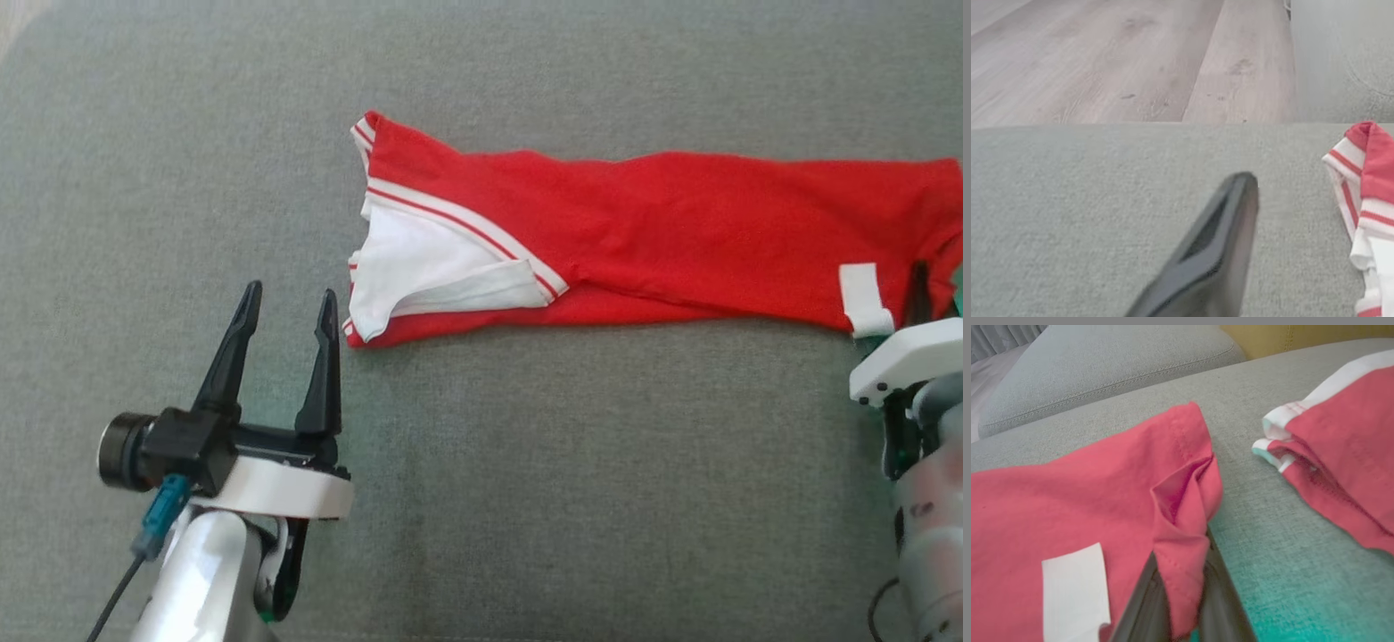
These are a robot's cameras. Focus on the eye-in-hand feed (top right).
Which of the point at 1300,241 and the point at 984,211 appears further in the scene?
the point at 984,211

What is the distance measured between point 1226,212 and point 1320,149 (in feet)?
0.863

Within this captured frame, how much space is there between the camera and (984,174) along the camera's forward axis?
0.363 m

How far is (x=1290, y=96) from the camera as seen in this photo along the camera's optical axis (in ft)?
4.381

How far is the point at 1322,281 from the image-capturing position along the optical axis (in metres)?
0.223

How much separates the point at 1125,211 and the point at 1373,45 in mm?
441

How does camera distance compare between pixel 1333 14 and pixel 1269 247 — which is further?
pixel 1333 14

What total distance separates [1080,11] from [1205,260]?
2130 millimetres

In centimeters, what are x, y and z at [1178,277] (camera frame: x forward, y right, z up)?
(8.1, 0.0, -1.8)

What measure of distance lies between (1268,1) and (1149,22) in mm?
552

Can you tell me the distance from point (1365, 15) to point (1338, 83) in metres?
0.179

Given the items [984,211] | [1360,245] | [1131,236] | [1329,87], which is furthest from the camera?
[1329,87]

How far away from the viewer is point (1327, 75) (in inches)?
25.52

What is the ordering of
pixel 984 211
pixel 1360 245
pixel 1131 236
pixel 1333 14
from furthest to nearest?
pixel 1333 14
pixel 984 211
pixel 1131 236
pixel 1360 245

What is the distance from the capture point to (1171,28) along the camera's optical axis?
189.5cm

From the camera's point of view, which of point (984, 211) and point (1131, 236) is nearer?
point (1131, 236)

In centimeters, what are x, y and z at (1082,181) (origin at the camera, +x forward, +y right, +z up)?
(33.6, -5.5, -1.3)

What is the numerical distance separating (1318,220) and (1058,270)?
0.121 metres

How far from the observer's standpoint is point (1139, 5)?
216.2cm

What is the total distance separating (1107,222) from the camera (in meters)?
0.290

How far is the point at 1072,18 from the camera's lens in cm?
203.1

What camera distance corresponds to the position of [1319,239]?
0.817 ft

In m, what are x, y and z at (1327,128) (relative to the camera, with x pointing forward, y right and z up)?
(0.382, 0.105, 0.022)
